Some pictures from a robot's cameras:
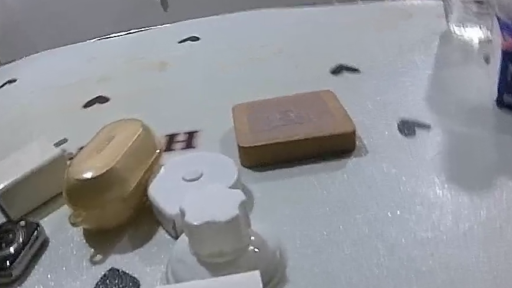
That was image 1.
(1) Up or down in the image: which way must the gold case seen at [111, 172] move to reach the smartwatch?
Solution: down
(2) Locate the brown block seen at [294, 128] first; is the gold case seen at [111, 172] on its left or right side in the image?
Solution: left
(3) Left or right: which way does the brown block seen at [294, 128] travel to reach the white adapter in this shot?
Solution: left
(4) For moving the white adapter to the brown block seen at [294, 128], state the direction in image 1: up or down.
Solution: up
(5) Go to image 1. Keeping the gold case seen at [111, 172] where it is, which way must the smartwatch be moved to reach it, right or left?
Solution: right
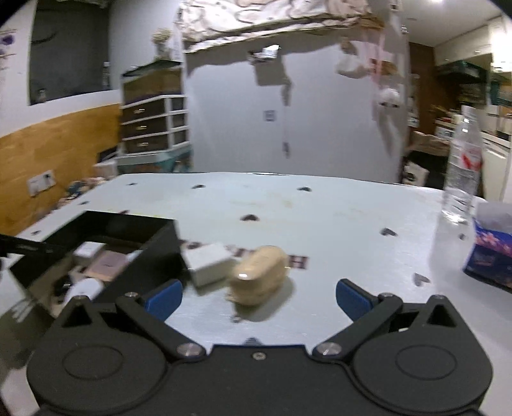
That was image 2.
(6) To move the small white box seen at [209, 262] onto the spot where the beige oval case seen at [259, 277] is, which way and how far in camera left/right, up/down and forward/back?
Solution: 2.2 in to the right, 0.2 in down and 1.5 in back
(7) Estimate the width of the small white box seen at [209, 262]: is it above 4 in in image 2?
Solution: no
